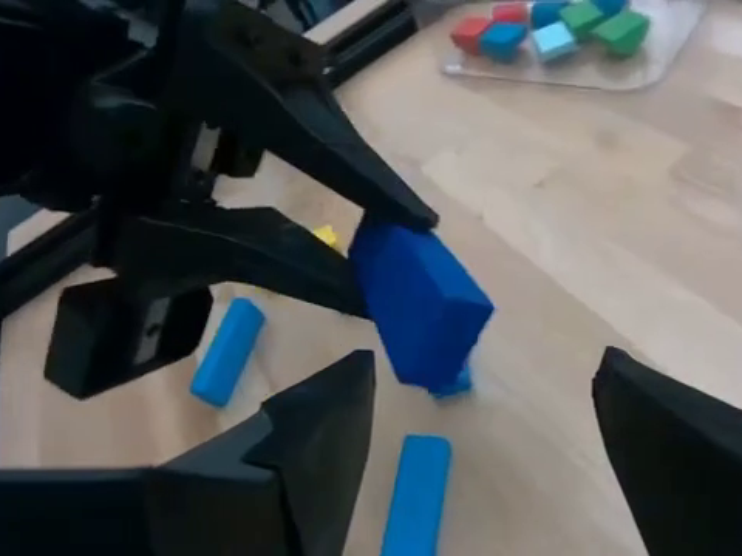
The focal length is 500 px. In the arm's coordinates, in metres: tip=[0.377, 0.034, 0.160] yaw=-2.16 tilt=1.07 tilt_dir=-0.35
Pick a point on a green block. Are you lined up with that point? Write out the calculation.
Green block: pixel (620, 33)
Where the gripper would land, going straight down: (608, 525)
Error right in the picture ≈ 0.084 m
Error up in the picture ≈ 0.364 m
Picture right, in the arm's axes = (cos(yaw), sin(yaw)) = (cos(-2.16), sin(-2.16)) = (-0.556, -0.831)
Picture up, in the arm's axes = (-sin(yaw), cos(yaw)) = (0.831, -0.556)
Move = error right × picture right + error up × picture up = 0.084 × (-0.556, -0.831) + 0.364 × (0.831, -0.556) = (0.256, -0.272) m
Target = tip + move = (0.377, 0.034) + (0.256, -0.272) = (0.633, -0.238) m
Distance to move = √(0.256² + (-0.272)²) = 0.374 m
Lined up (within 0.02 m)? 0.374 ≥ 0.02, so no
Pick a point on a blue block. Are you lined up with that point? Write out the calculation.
Blue block: pixel (229, 352)
Where the gripper would land, going straight down: (608, 525)
Error right in the picture ≈ -0.235 m
Error up in the picture ≈ 0.125 m
Picture right, in the arm's axes = (cos(yaw), sin(yaw)) = (cos(-2.16), sin(-2.16)) = (-0.556, -0.831)
Picture up, in the arm's axes = (-sin(yaw), cos(yaw)) = (0.831, -0.556)
Move = error right × picture right + error up × picture up = -0.235 × (-0.556, -0.831) + 0.125 × (0.831, -0.556) = (0.235, 0.126) m
Target = tip + move = (0.377, 0.034) + (0.235, 0.126) = (0.612, 0.160) m
Distance to move = √(0.235² + 0.126²) = 0.267 m
Lined up (within 0.02 m)? 0.267 ≥ 0.02, so no
